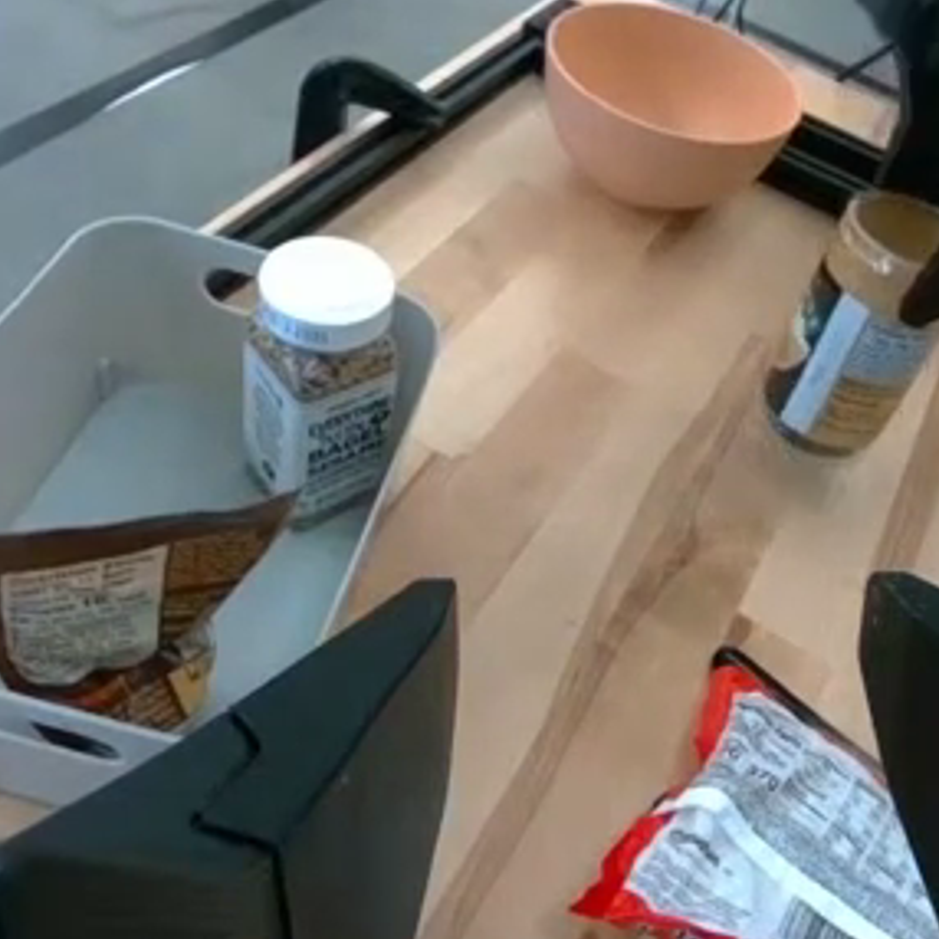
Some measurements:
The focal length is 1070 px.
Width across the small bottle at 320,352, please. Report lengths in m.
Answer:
0.053
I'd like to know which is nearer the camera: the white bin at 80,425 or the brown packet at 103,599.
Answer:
brown packet
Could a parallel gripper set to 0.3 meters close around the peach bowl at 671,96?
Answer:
Yes.
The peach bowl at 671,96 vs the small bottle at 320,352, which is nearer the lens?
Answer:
small bottle
